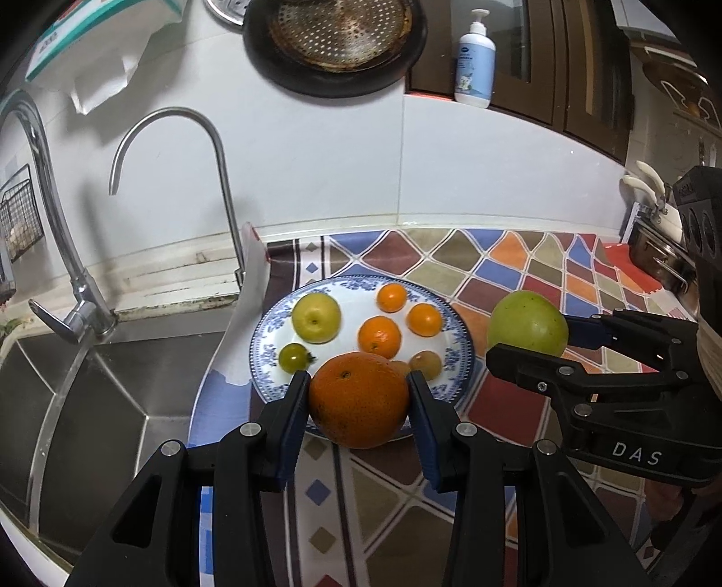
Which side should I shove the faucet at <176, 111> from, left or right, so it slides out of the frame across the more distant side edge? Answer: Left
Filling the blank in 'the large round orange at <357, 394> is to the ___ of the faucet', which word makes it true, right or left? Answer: Right
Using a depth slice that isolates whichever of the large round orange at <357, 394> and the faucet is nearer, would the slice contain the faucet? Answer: No
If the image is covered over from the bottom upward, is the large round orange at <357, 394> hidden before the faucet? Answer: Yes
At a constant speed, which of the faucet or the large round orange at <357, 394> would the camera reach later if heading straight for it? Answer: The faucet
